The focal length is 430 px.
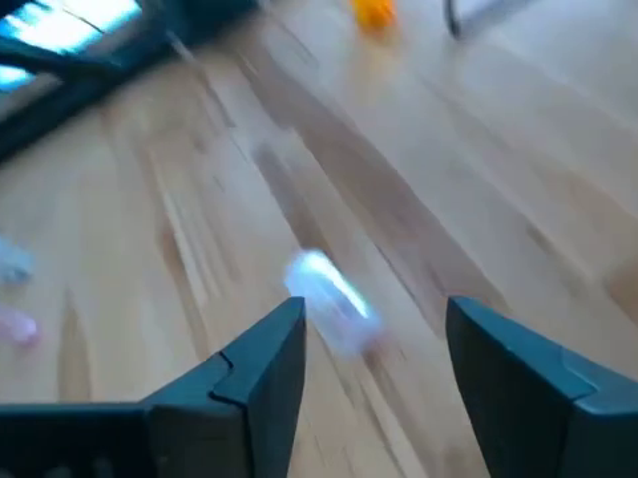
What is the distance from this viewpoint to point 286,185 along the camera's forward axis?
348 mm

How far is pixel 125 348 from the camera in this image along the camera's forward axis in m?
0.32

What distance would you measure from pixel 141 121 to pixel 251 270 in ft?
0.83

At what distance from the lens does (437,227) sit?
0.920 ft

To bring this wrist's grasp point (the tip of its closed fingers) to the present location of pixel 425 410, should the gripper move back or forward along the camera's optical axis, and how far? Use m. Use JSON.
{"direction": "forward", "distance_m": 0.120}

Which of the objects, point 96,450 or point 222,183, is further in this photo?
point 222,183

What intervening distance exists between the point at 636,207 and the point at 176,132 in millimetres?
391

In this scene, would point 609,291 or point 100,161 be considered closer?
point 609,291

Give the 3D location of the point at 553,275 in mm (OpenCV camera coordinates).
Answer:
(134, 21, 239)

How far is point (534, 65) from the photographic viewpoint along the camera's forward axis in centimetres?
31.8

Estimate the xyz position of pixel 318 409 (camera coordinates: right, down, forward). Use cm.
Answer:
(0.0, 9.9, 25.0)

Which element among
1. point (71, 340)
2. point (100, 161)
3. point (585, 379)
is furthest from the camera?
point (100, 161)

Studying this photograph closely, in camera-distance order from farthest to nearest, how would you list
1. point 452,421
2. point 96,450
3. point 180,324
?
point 180,324
point 452,421
point 96,450

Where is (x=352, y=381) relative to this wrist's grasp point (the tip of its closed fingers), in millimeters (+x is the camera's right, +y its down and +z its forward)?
(4, 65, 142)

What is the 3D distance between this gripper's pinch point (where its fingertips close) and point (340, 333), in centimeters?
15.2

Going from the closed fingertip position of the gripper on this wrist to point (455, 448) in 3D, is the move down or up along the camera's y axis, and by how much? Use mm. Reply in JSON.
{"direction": "down", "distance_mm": 88}

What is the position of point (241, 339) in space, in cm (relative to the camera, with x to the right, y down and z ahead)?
(-1.4, 1.9, 8.1)

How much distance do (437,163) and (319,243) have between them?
0.10 meters

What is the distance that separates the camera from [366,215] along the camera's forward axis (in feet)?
1.00

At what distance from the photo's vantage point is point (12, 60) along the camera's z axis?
1.481ft

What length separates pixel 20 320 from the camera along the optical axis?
1.179 feet

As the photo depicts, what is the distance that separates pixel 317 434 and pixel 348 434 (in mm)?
19

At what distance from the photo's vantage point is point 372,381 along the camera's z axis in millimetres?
246

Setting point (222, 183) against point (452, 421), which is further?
point (222, 183)

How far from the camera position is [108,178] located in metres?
0.44

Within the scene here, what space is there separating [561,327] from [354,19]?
1.141 ft

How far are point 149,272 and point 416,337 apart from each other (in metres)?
0.22
